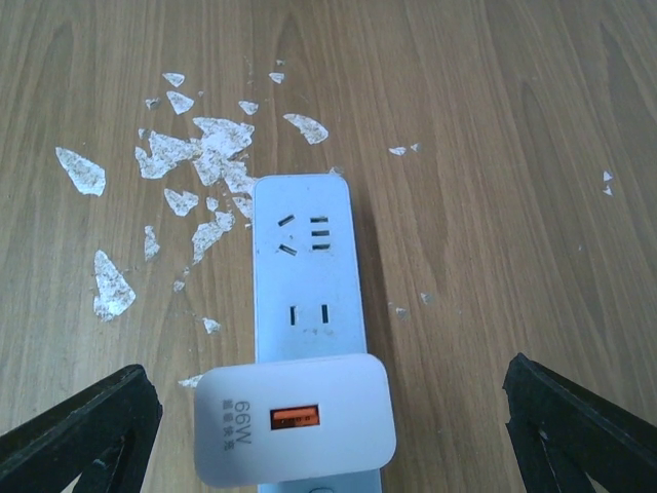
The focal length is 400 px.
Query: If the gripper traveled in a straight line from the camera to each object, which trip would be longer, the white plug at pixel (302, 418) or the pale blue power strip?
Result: The pale blue power strip
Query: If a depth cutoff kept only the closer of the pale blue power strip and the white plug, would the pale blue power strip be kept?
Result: No
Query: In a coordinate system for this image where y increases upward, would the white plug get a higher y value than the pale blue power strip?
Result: No
